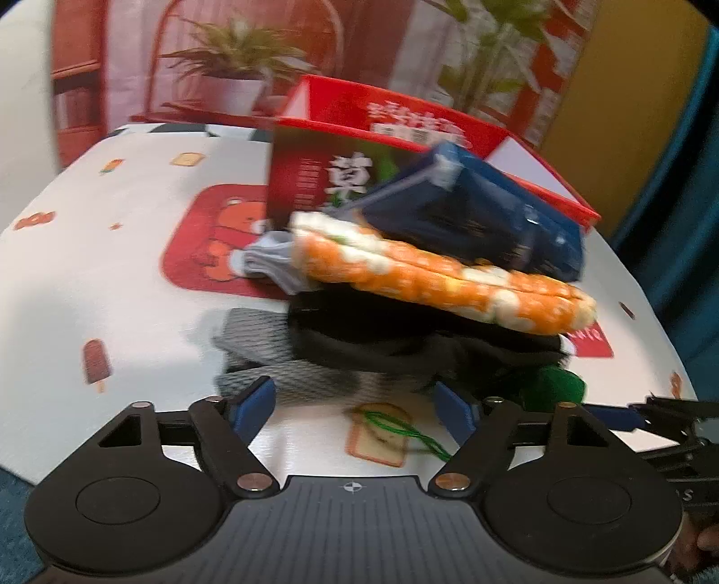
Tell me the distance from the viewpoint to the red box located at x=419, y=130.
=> 0.410 m
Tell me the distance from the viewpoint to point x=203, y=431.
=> 0.074 m
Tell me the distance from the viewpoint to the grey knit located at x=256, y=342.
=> 0.188 m
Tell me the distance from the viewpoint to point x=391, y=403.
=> 0.219 m
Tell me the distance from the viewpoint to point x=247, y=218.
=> 0.323 m
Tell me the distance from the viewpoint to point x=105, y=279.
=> 0.225 m
